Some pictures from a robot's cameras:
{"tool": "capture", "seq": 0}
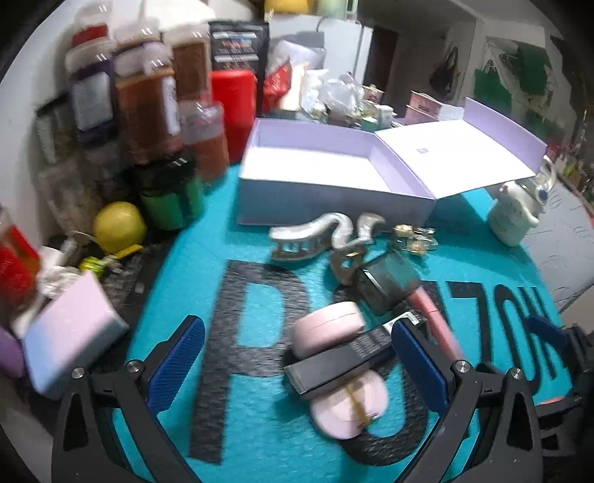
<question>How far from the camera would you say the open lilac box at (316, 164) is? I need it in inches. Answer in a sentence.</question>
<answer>I'd estimate 14.2 in.</answer>
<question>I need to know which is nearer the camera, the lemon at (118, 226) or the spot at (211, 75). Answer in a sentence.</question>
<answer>The lemon at (118, 226) sits closer.</answer>
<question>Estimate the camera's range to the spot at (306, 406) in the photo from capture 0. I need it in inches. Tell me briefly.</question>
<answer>Roughly 5.1 in.</answer>
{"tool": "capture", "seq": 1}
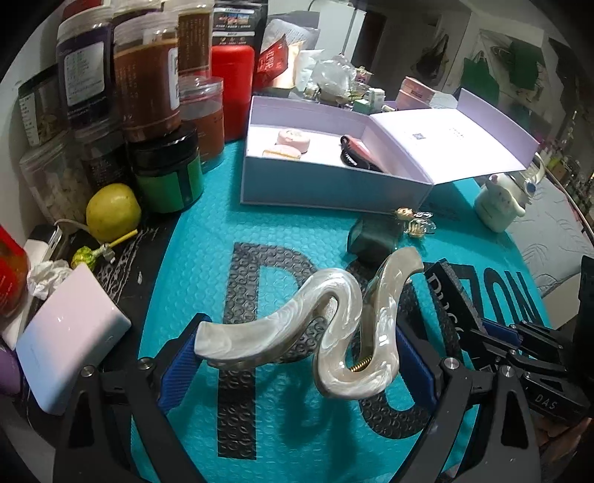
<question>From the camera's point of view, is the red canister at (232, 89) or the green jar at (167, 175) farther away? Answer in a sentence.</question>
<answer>The red canister lies farther out.</answer>
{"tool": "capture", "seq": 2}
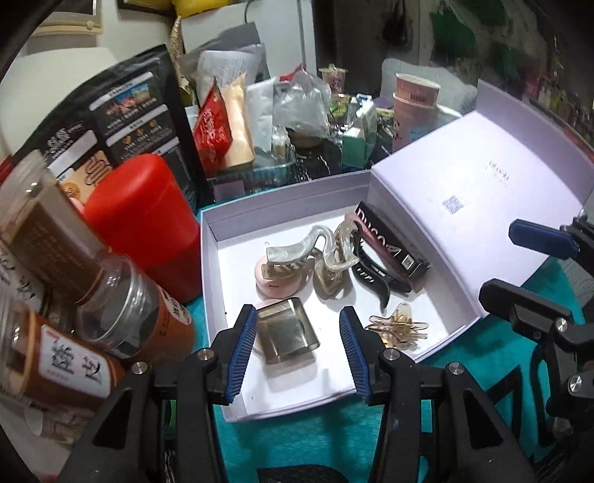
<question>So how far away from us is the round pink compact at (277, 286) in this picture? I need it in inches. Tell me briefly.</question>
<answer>8.8 in from the camera.</answer>
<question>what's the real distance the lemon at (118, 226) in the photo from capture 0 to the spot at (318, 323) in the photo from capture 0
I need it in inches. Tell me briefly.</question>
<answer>Approximately 8.0 in.</answer>
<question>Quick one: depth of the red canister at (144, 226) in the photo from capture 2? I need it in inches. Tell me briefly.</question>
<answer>Somewhere near 6.4 in.</answer>
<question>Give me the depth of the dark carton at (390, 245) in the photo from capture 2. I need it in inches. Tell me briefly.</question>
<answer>Somewhere near 9.2 in.</answer>
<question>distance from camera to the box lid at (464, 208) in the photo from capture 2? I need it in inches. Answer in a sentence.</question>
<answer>It's about 7.4 in away.</answer>
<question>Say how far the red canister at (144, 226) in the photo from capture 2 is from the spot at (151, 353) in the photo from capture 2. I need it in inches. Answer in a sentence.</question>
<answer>I get 4.2 in.</answer>
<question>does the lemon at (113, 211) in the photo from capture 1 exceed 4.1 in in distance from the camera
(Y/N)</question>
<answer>Y</answer>
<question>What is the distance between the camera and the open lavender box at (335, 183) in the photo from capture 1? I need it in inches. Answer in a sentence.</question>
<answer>That's 8.8 in.</answer>
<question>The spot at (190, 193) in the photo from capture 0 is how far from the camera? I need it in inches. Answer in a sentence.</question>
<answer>Its depth is about 8.5 in.</answer>
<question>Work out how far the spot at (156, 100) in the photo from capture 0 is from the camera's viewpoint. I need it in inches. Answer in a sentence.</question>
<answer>That's 5.6 in.</answer>
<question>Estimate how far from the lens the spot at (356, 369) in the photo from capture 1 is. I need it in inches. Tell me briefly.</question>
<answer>Around 3.4 in.</answer>
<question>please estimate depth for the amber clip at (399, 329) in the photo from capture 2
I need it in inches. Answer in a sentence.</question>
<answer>The camera is 7.2 in from the amber clip at (399, 329) in the photo from capture 2.</answer>
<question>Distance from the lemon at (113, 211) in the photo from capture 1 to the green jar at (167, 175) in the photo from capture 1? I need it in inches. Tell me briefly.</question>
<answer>~2.4 in</answer>
